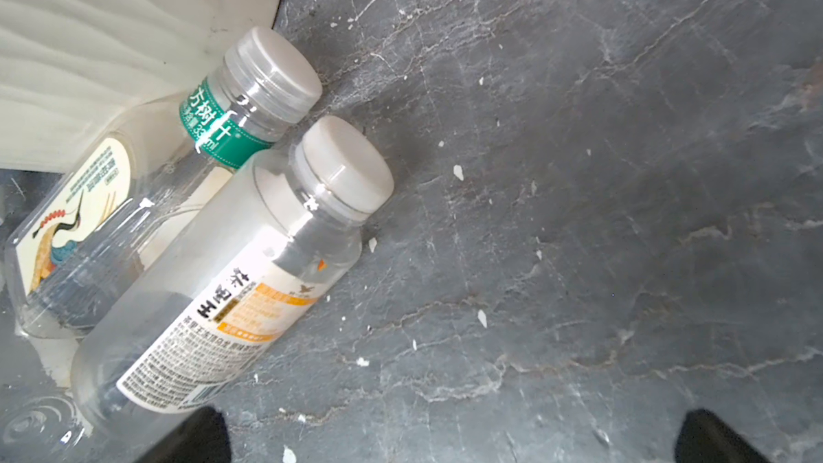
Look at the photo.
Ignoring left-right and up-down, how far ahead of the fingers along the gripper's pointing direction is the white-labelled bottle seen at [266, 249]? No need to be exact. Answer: ~7 centimetres
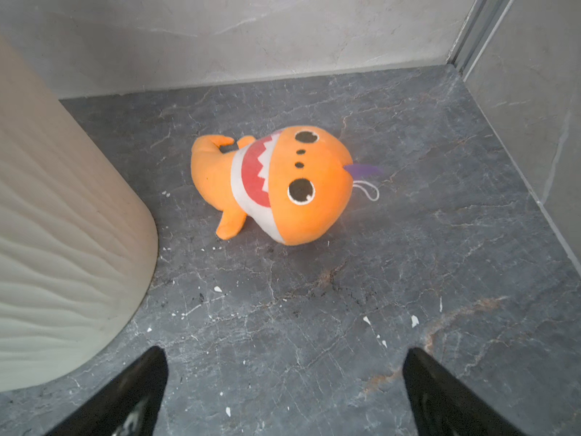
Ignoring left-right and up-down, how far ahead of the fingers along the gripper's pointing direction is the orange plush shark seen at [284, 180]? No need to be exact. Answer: ~15 centimetres
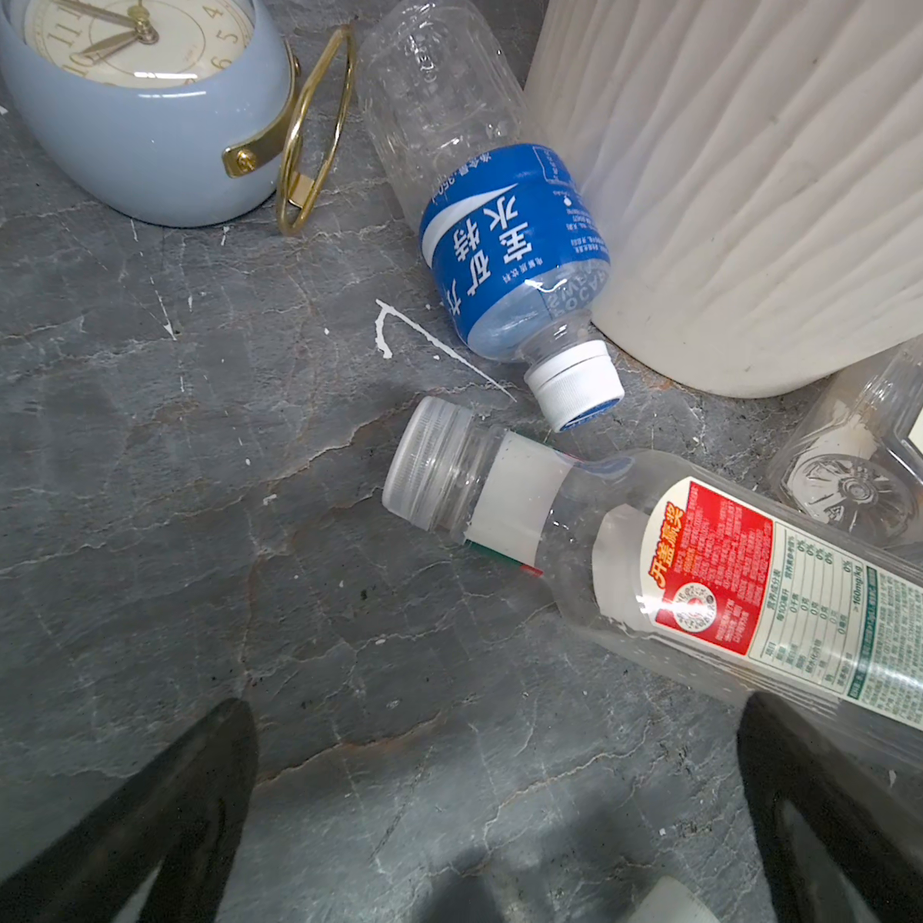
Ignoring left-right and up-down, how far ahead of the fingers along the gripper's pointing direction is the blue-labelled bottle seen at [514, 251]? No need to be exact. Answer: ~12 centimetres
